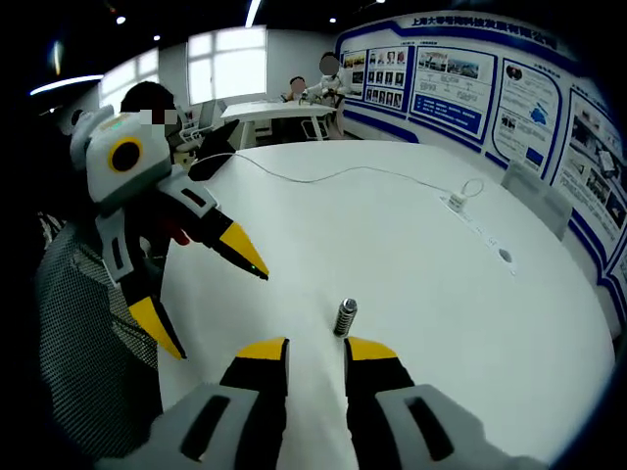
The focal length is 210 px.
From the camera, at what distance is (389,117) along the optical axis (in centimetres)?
266.2

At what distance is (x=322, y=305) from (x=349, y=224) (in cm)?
15.8

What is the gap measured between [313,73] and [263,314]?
496.3 centimetres

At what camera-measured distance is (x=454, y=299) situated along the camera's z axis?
233 millimetres

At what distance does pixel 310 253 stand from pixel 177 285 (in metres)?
0.193

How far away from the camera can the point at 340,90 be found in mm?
1858

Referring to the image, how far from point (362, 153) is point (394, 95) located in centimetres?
274.7

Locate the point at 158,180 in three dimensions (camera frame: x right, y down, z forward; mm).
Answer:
(-132, -51, 128)

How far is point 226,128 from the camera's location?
484mm

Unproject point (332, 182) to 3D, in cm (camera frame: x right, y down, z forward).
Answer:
(3.4, -13.4, 45.2)

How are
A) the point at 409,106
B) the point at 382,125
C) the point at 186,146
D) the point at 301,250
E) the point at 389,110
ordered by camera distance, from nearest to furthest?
the point at 301,250, the point at 186,146, the point at 409,106, the point at 389,110, the point at 382,125

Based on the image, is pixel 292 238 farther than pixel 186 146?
No

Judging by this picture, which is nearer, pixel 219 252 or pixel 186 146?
pixel 219 252

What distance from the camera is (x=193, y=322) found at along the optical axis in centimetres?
19.5

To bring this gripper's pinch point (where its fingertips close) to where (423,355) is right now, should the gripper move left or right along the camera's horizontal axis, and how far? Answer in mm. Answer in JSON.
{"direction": "right", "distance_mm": 112}

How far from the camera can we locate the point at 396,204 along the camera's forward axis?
1.312 feet

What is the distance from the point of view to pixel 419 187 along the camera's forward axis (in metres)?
0.475

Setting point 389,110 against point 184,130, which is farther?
point 389,110

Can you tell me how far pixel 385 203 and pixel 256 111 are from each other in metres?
1.883

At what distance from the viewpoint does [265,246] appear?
0.966 feet

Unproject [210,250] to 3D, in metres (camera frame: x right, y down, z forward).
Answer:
(-0.161, 0.012, 0.281)

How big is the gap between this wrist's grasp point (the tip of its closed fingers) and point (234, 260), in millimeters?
84

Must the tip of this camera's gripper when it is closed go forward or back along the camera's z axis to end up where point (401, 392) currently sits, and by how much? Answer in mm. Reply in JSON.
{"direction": "back", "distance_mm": 76}

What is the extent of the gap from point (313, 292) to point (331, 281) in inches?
1.08

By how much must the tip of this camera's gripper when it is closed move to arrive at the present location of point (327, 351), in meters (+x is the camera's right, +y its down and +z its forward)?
(0.006, 0.048, 0.062)

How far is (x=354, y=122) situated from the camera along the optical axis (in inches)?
141.55

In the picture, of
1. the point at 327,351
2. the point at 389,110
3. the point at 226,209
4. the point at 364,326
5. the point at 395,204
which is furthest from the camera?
the point at 389,110
